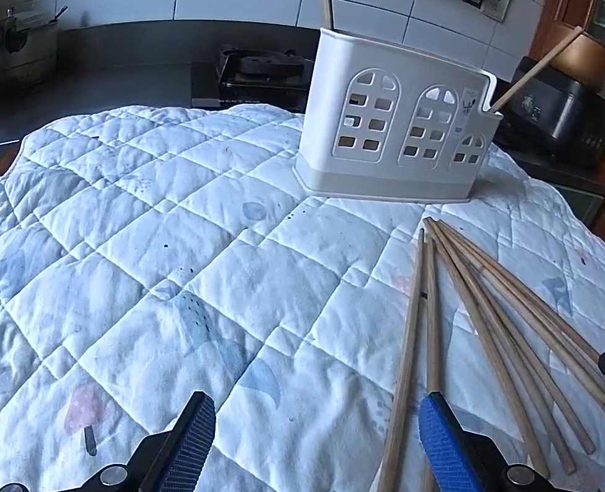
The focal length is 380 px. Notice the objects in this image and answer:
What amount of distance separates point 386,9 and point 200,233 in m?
1.034

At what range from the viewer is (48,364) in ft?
0.535

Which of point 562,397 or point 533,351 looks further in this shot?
point 533,351

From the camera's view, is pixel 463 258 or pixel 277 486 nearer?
pixel 277 486

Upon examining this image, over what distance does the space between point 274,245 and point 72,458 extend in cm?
19.0

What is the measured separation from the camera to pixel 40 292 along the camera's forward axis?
0.201 meters

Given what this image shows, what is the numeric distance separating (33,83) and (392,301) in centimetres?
89.8

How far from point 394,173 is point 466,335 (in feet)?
0.569

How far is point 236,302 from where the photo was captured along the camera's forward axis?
221 mm

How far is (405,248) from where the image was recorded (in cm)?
29.7

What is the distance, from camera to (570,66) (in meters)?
0.772

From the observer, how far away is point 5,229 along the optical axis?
242mm

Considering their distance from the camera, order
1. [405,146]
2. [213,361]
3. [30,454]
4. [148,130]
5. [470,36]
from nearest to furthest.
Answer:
[30,454]
[213,361]
[405,146]
[148,130]
[470,36]

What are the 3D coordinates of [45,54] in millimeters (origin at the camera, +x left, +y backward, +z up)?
(587, -657, 465)

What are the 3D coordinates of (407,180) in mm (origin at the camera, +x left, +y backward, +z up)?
(-100, -357, 65)

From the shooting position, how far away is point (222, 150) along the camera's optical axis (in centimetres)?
39.1

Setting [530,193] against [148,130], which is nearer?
[148,130]

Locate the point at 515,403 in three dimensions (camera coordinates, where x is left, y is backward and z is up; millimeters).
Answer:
(-124, -183, -87)

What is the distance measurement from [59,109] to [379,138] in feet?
1.860

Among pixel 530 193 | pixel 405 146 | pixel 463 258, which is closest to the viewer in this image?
pixel 463 258

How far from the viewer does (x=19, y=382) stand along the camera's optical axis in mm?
150

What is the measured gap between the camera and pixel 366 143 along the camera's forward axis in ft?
1.065

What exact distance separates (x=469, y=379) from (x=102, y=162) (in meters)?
0.369
